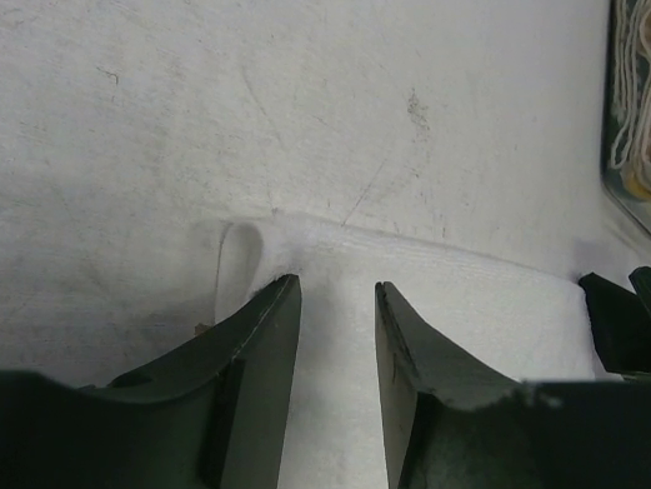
Between the surface at (336,372) and the surface at (266,254), the nearer to the camera turns out to be the surface at (266,254).
Of the surface at (106,204) and the surface at (294,211), the one farther from the camera is the surface at (294,211).
The image puts the surface at (75,347) at a depth of 4 inches.
The distance between the lens and the surface at (23,158) is 4 inches.
In camera coordinates, the surface at (79,213) has a depth of 4 inches.
From the surface at (266,254) to the surface at (79,213) it is 2 inches.
The 3D distance between the surface at (336,372) and the surface at (294,211) comes to 2 inches.
